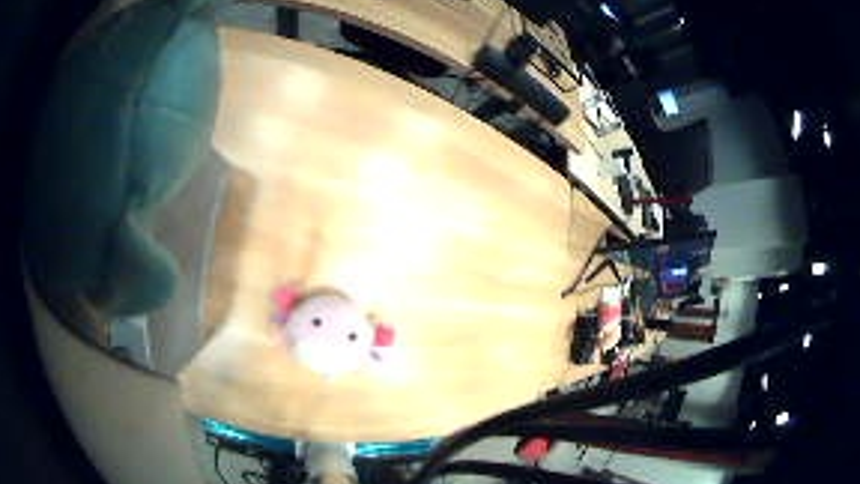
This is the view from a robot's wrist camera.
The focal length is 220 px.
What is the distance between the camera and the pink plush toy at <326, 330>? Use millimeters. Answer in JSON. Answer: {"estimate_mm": 254}
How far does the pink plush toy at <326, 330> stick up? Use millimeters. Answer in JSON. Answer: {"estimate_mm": 95}
